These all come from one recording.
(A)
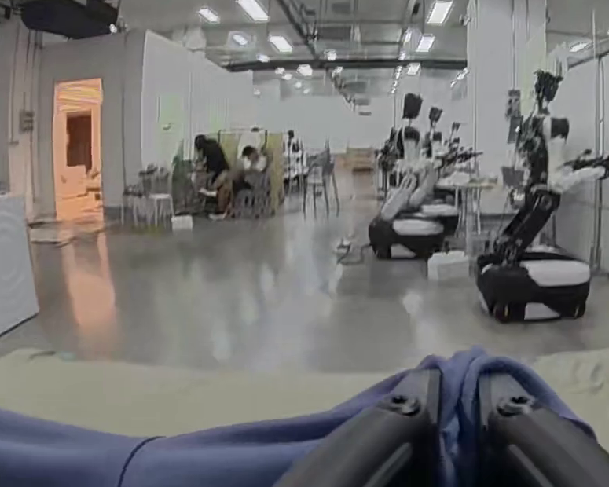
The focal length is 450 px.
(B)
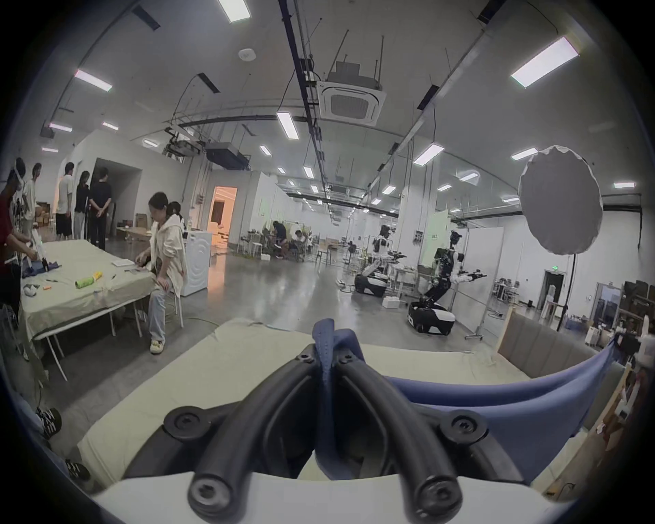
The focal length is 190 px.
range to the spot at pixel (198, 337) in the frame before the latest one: 280 cm
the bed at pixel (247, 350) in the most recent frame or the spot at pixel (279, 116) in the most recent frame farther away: The spot at pixel (279, 116) in the most recent frame
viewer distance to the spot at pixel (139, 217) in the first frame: 693 cm
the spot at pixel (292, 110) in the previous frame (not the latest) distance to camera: 818 cm
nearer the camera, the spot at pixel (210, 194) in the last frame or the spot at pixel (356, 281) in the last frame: The spot at pixel (356, 281) in the last frame
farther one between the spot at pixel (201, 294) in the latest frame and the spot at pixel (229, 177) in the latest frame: The spot at pixel (229, 177) in the latest frame
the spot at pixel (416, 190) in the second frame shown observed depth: 589 cm
